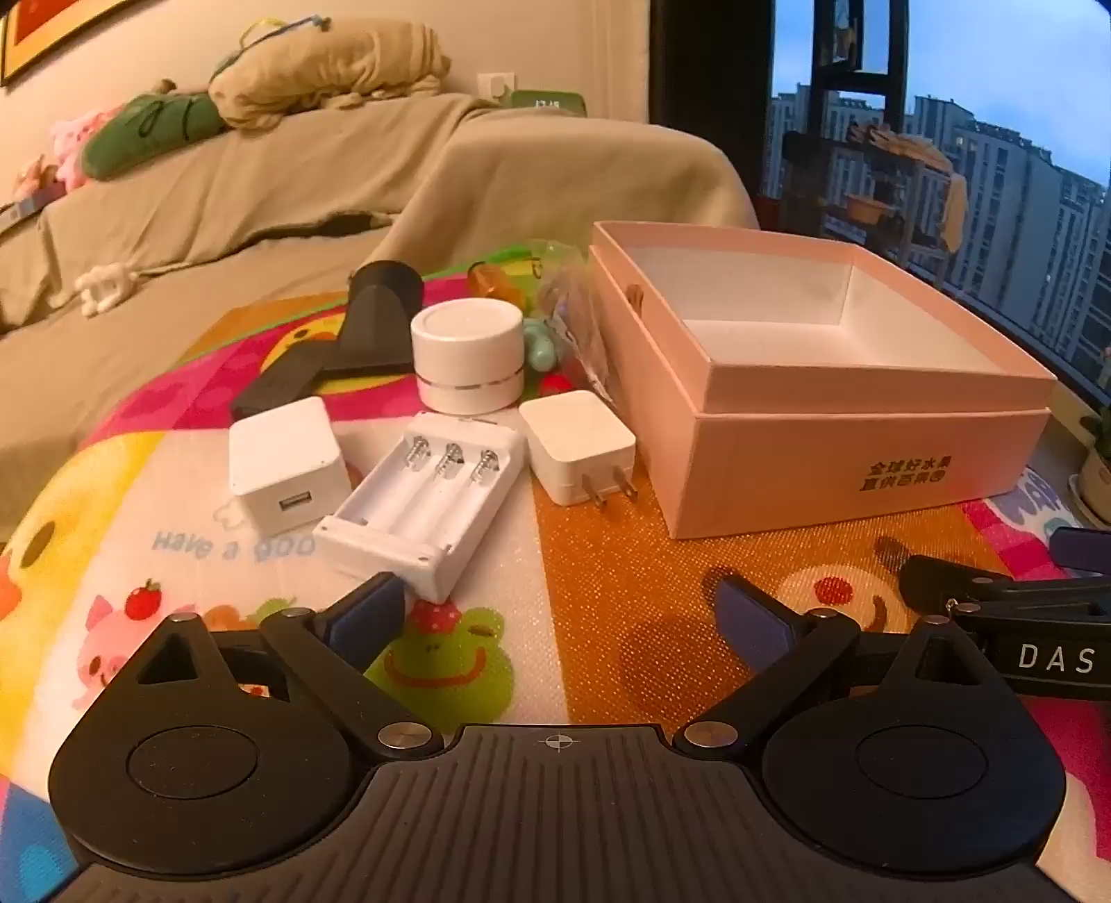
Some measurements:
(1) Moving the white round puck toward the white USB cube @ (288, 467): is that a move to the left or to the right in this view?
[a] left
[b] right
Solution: a
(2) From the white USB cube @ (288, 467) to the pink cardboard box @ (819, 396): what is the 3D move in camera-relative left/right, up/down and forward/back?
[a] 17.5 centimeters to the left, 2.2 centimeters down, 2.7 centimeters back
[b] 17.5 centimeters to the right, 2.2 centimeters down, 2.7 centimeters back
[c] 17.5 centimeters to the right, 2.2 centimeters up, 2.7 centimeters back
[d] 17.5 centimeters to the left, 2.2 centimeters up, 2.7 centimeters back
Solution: c
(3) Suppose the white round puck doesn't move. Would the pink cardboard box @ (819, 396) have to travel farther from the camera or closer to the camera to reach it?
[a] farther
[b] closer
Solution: a
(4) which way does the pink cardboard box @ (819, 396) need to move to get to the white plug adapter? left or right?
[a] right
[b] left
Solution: b
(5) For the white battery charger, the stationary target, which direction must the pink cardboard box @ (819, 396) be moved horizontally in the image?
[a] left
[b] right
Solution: a
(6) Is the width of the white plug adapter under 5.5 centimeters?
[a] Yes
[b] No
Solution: a
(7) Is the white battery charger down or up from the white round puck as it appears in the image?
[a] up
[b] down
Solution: b
